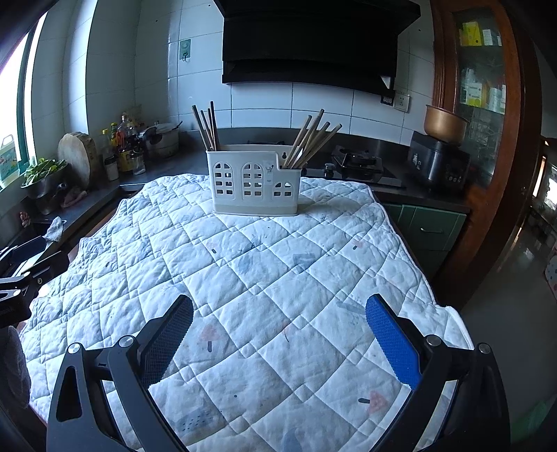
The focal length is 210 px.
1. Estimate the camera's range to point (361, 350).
21.7 cm.
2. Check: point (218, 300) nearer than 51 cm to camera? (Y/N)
Y.
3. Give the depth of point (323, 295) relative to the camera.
29.0 cm.
